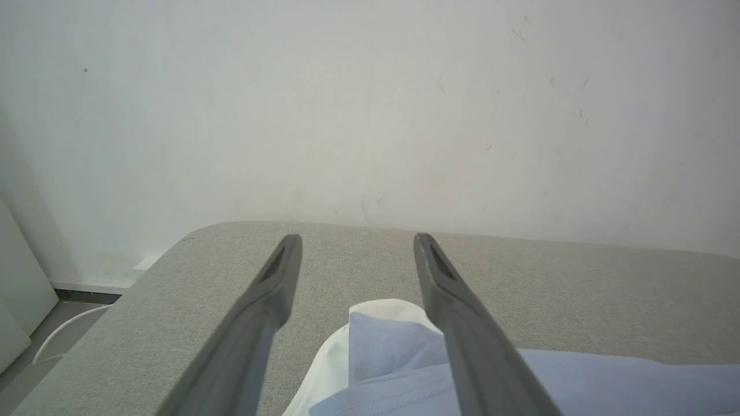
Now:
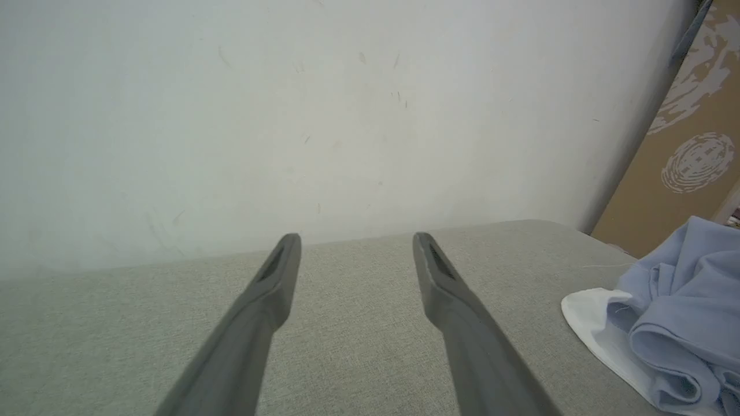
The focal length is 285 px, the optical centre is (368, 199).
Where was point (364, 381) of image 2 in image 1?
[550, 330]
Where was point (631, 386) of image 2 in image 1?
out of view
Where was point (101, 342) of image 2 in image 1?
[365, 264]
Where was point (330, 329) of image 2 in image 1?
[516, 292]
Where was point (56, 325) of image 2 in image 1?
[334, 250]
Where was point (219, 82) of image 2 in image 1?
[430, 100]
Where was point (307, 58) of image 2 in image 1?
[501, 81]
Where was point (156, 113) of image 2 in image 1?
[383, 122]
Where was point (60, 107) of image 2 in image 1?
[328, 114]
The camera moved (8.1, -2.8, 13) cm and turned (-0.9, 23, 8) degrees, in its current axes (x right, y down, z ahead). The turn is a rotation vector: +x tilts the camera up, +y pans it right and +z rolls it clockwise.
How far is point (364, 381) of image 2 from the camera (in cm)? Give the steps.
Match in image 1: (550, 330)
Lens distortion: small
Corrected for the turn = (550, 330) rotated by (0.9, -23, -8) degrees = (428, 290)
Parallax in y = 290 - 381 = -91 px
Pixels from centre = 290 - 199 = 91 px
Depth = (focal length * move down - pixels from centre * move ahead) / parallax = (285 * (-2.8) - 91 * 13) / (-91) = (-798 - 1183) / (-91) = -1981 / (-91) = 21.8 cm
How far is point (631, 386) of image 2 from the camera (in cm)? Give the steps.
Match in image 1: out of view, so can't triangulate
Depth ~ 22.8 cm
